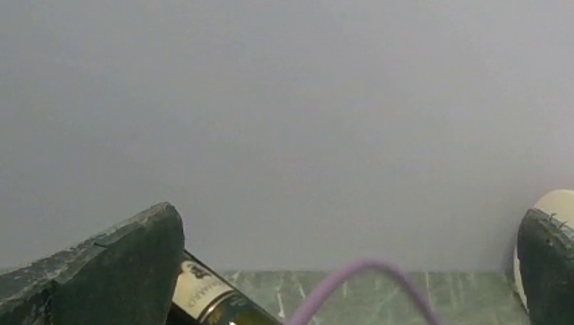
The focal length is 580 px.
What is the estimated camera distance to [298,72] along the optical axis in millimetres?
764

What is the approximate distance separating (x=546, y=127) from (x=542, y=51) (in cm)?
13.8

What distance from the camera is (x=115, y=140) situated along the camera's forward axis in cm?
77.8

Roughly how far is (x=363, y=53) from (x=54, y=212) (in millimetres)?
459

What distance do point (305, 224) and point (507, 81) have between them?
14.76 inches

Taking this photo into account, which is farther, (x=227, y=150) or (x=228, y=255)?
(x=228, y=255)

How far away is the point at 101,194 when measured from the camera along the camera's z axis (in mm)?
819

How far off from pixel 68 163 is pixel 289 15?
0.339 metres

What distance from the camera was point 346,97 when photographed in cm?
79.8

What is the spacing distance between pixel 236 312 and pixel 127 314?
1.684ft

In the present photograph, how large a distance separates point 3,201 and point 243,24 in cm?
38.3

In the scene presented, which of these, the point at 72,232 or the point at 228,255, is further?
the point at 228,255

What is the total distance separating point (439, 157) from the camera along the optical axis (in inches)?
34.60

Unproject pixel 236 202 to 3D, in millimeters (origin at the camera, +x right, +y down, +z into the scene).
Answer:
(-69, 58, 860)

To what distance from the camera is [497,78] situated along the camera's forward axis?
32.31 inches

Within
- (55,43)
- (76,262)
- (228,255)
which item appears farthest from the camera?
(228,255)

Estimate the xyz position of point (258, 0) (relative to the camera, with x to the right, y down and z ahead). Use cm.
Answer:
(-3.3, -19.5, 70.7)

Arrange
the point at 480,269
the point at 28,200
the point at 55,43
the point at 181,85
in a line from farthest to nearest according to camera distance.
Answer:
1. the point at 480,269
2. the point at 28,200
3. the point at 181,85
4. the point at 55,43

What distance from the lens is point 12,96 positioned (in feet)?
2.387

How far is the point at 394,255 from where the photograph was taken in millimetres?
976

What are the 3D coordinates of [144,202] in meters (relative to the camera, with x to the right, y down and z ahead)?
(-0.191, 0.055, 0.837)

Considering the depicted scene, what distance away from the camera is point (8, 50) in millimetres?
697
